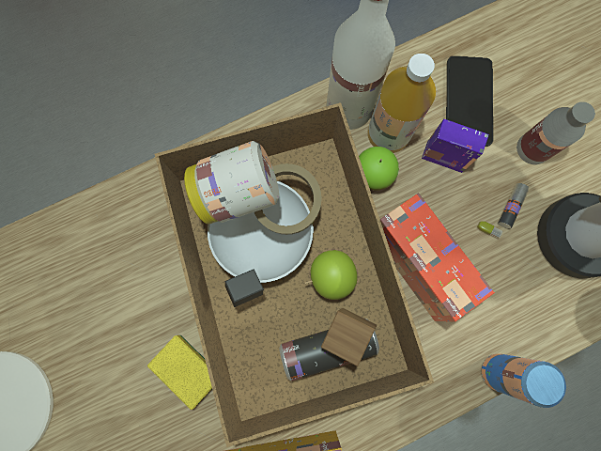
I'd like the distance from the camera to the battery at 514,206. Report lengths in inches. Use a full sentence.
The battery at 514,206 is at a depth of 28.2 in.
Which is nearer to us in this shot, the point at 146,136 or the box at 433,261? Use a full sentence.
Between the box at 433,261 and the point at 146,136, the nearer to the camera turns out to be the box at 433,261.
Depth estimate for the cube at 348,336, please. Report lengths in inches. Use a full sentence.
The depth of the cube at 348,336 is 23.2 in.
